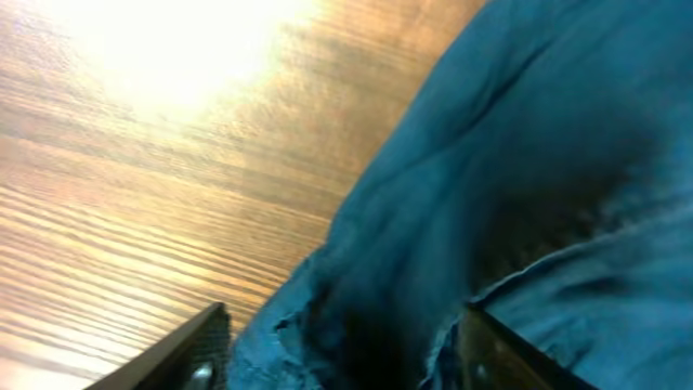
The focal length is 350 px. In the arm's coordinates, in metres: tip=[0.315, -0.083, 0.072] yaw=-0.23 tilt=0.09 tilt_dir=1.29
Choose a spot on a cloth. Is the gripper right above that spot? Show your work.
Cloth: at (531, 168)
Spot straight below the gripper: (344, 199)
Error right in the picture: about 0.089 m
Error up in the picture: about 0.018 m
Picture right, in the arm's axes = (cos(yaw), sin(yaw)) = (cos(-0.23), sin(-0.23)) = (0.974, -0.228)
Picture up, in the arm's axes = (-sin(yaw), cos(yaw)) = (0.228, 0.974)
Move = error right * picture right + error up * picture up = 0.089 * (0.974, -0.228) + 0.018 * (0.228, 0.974) = (0.091, -0.003) m
New position = tip + move = (0.315, -0.083) + (0.091, -0.003) = (0.406, -0.086) m
Length of the move = sqrt(0.091^2 + (-0.003)^2) = 0.091 m
Lined up (within 0.02 m)? 0.091 >= 0.02, so no
